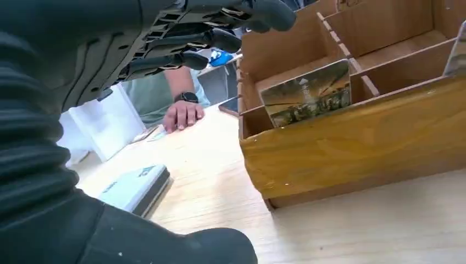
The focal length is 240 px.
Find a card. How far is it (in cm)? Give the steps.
Position in the image: (306, 95)
Endpoints: (267, 112), (349, 80)
Size in the image = sqrt((349 - 267)^2 + (112 - 80)^2) = 88 px
True size ≈ 5.3 cm
Depth = focal length * true size / size in the image = 240 * 5.3 / 88 = 14.5 cm
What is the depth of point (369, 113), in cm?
15.0
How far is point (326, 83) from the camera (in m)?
0.141
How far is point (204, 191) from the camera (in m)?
0.268
